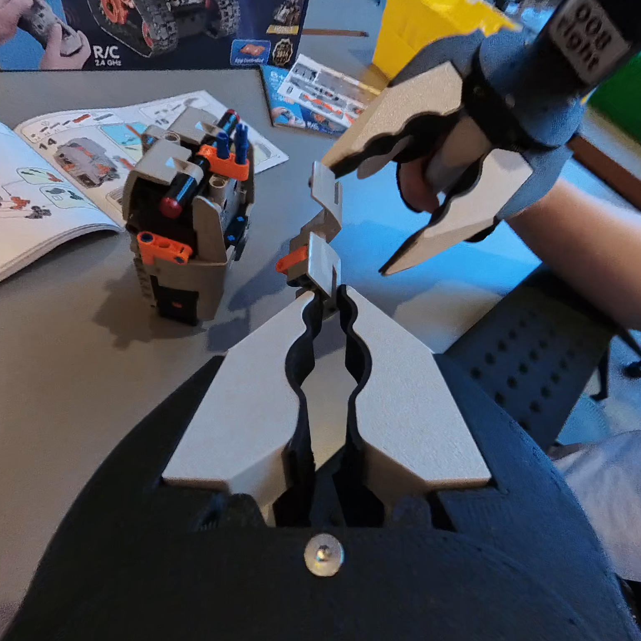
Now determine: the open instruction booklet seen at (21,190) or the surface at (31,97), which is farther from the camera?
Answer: The surface at (31,97)
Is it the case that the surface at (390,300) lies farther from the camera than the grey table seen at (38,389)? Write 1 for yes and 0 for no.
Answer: 1
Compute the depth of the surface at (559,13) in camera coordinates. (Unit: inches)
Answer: Roughly 6.7 in
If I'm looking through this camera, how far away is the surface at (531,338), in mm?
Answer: Roughly 285 mm
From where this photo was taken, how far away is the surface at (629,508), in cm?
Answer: Roughly 20.0 cm
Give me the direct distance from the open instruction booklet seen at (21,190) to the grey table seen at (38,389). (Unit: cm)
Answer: Roughly 13.1 cm
